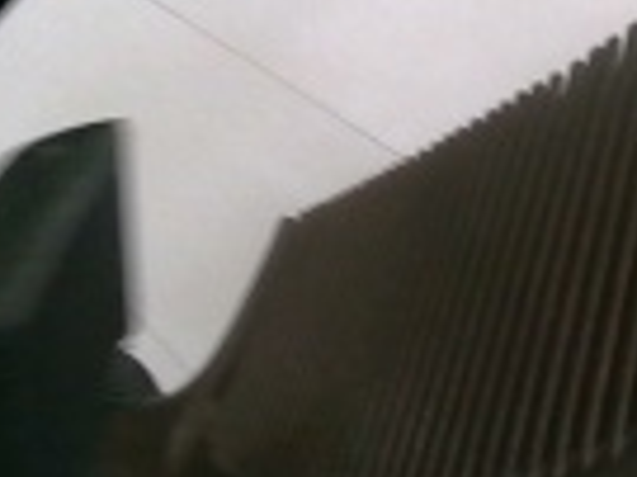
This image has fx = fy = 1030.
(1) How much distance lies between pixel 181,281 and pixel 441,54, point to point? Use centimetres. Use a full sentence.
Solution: distance from pixel 181,281 to pixel 441,54 is roughly 11.3 centimetres
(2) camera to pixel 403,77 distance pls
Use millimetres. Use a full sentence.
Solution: From the lens, pixel 403,77 is about 331 millimetres away.
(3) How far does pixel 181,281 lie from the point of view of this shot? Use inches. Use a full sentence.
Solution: The estimated depth of pixel 181,281 from the camera is 13.5 inches.
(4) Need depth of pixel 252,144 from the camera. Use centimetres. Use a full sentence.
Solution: Seen from the camera, pixel 252,144 lies at a depth of 35.5 centimetres.
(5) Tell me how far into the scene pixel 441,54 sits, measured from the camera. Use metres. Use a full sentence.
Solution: From where the picture was taken, pixel 441,54 is about 0.328 metres away.
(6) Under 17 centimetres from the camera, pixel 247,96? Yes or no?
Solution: no
